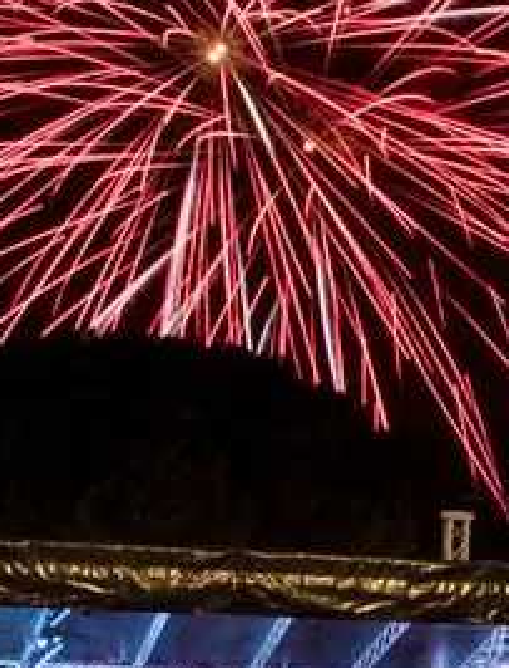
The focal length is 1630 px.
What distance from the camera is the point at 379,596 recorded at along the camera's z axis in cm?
1422

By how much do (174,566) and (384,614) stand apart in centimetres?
193

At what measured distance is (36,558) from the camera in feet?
45.2

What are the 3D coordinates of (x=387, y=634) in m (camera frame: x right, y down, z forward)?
(1.43, 3.22, 17.31)

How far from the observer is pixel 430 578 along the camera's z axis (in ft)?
47.0

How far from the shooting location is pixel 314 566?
14.2 m

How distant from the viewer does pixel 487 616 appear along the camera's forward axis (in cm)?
1422

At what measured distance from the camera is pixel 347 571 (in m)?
14.2

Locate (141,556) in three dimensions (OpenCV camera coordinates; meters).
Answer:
(-0.97, 1.90, 13.91)

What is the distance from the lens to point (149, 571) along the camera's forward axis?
13.9 meters

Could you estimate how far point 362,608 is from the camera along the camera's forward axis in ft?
46.5

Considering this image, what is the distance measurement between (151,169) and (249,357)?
920 inches

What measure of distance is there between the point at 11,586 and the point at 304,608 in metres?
2.54

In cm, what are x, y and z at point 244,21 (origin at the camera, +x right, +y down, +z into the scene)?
(-10, -342, 1834)

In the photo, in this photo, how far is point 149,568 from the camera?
13.9 m
